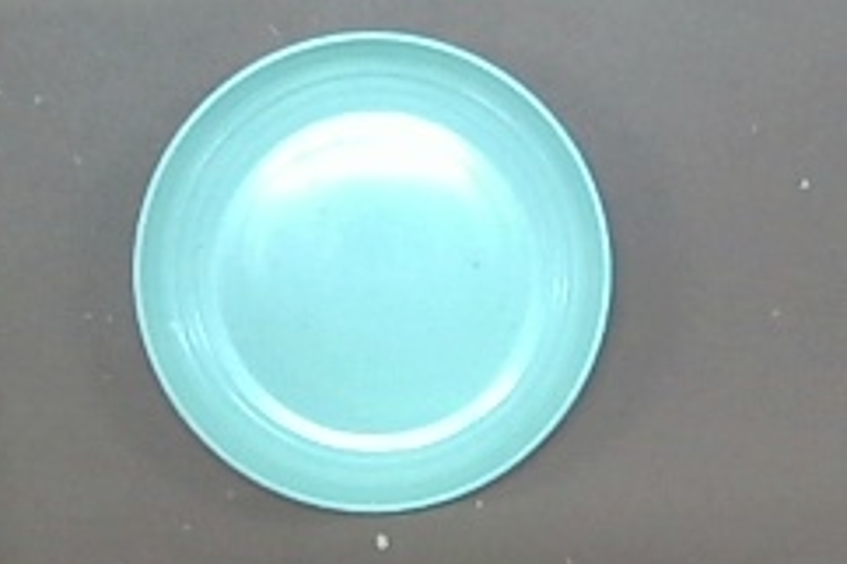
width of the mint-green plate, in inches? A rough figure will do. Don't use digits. eight inches
